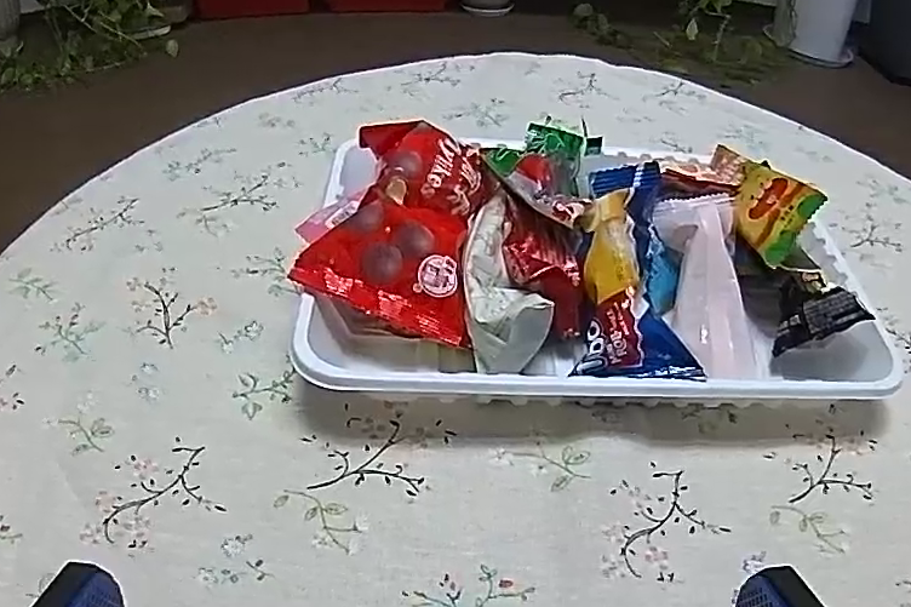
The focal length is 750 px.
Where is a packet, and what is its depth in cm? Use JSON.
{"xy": [391, 264], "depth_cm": 31.8}
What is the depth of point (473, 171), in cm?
34.7
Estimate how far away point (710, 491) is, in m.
0.289
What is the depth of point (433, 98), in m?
0.536
